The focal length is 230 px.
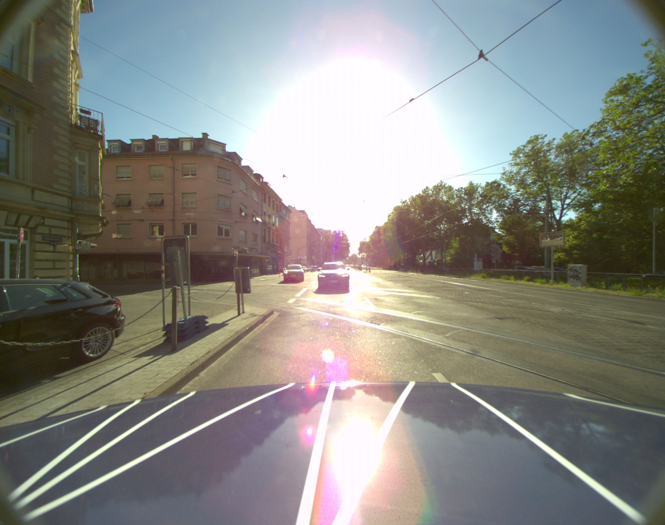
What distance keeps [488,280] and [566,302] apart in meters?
11.6

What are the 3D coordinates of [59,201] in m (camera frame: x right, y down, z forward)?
(-11.62, -2.71, 9.89)

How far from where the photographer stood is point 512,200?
3092 centimetres

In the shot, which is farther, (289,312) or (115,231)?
(115,231)

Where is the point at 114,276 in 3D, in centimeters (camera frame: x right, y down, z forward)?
(-2327, 118, 2473)

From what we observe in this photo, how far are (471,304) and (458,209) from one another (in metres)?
50.1

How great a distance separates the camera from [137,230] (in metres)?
24.5

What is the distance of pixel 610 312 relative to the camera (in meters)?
7.73

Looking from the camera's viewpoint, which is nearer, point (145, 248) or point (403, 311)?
point (403, 311)

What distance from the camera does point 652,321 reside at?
260 inches

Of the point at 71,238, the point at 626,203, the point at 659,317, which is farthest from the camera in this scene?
the point at 626,203

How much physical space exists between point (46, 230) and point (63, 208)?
1.16 metres

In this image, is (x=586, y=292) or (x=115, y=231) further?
(x=115, y=231)

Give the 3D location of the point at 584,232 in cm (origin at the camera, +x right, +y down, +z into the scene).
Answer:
(3880, -502, 3619)

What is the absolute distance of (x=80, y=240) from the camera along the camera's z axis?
10.2 metres

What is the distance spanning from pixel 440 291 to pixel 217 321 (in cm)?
1166

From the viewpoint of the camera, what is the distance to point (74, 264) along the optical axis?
10084 millimetres

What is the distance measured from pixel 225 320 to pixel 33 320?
11.8ft

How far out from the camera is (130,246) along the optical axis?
80.6 ft

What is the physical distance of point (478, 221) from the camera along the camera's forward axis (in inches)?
1669

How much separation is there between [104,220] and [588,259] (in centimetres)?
3650

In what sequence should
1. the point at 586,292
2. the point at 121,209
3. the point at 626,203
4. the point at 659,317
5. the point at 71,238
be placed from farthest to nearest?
the point at 121,209 → the point at 626,203 → the point at 586,292 → the point at 71,238 → the point at 659,317

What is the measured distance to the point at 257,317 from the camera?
669 cm
